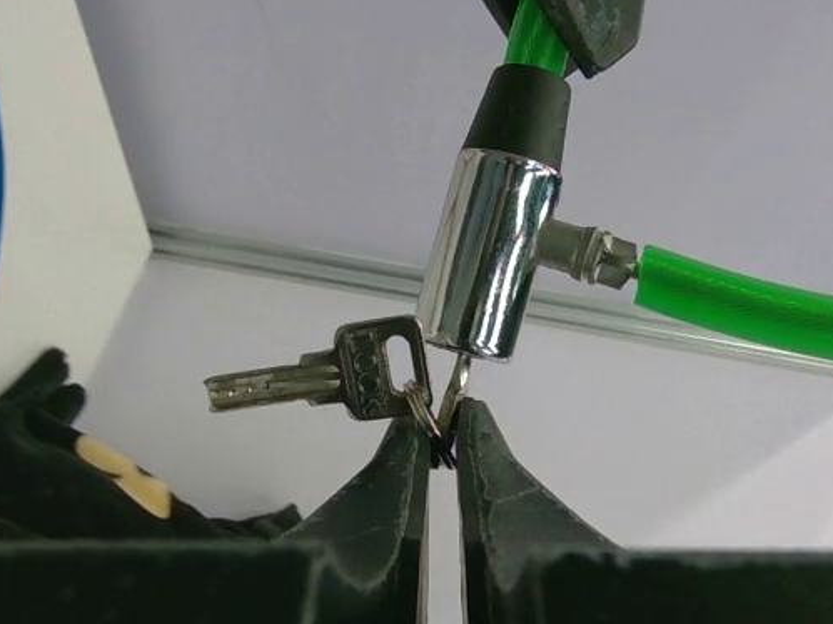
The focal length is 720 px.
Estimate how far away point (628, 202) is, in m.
0.726
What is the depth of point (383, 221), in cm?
79.3
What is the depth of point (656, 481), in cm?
76.8
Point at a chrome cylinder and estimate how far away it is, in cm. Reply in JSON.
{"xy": [503, 189], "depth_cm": 13.6}
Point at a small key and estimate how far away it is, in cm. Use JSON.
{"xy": [336, 376], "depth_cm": 13.3}
